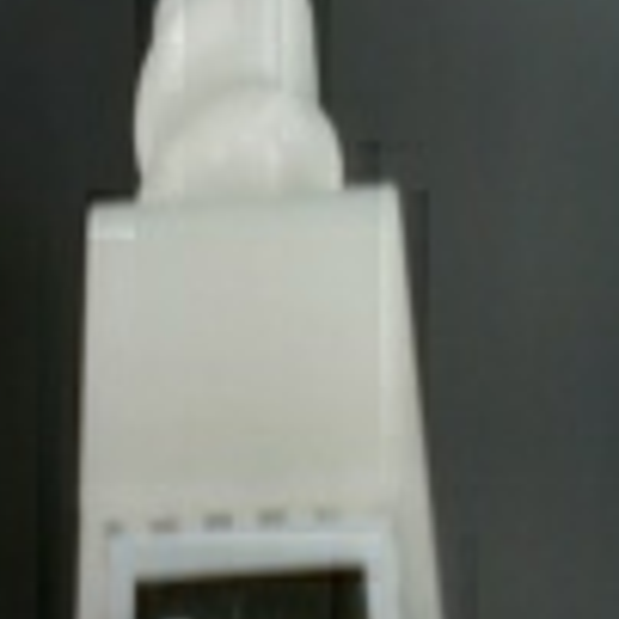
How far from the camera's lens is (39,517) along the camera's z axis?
0.179 meters

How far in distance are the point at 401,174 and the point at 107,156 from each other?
0.186 feet

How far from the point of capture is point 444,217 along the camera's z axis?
192 mm

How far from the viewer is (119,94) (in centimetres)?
17.8

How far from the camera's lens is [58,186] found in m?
0.177

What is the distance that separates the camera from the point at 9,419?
177 mm

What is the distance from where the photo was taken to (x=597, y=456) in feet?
0.659

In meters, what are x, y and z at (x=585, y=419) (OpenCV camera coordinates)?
(0.054, 0.012, 0.200)

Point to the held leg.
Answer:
[248,352]

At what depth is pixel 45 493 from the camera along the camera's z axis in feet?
0.587

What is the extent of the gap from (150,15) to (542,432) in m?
0.089

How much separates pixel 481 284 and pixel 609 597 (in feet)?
0.145

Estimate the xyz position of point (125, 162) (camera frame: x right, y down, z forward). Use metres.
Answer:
(-0.034, -0.016, 0.179)

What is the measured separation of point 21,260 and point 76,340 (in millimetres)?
13

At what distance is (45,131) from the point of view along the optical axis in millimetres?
175
